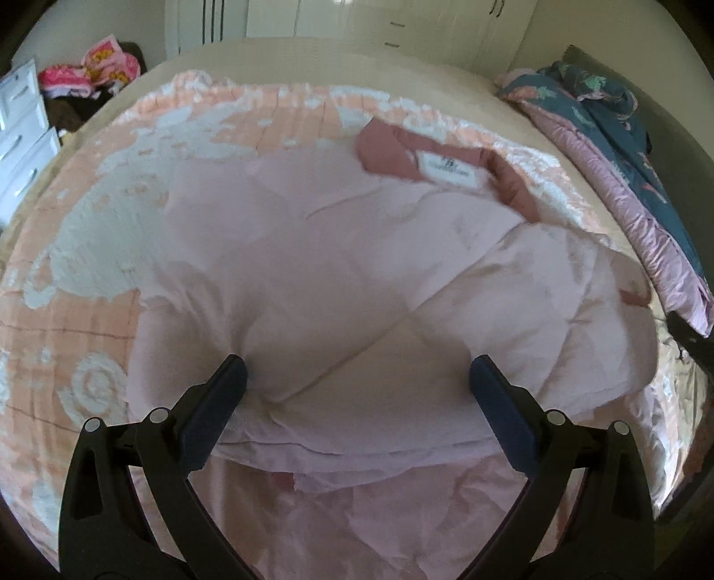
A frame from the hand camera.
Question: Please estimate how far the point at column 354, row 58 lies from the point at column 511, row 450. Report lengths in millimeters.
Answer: About 1003 millimeters apart.

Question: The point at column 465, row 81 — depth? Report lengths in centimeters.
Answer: 88.0 centimeters or so.

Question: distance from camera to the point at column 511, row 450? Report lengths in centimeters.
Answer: About 6.4 centimeters from the camera.

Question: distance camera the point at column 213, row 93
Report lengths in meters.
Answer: I'd say 0.327 meters.

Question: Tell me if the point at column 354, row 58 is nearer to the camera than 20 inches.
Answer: no

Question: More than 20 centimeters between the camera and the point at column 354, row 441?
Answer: no

